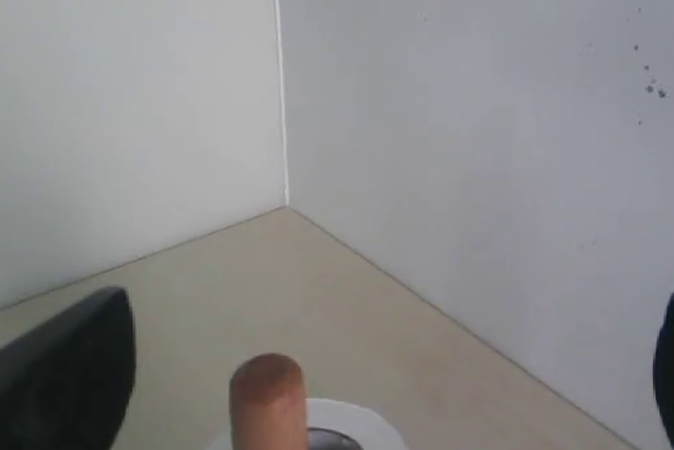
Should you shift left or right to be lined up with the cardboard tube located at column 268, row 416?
Left
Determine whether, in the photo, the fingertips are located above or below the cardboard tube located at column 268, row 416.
Above
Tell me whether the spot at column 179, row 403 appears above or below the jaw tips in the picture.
Below
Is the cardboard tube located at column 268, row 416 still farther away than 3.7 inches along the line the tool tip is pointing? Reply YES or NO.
NO
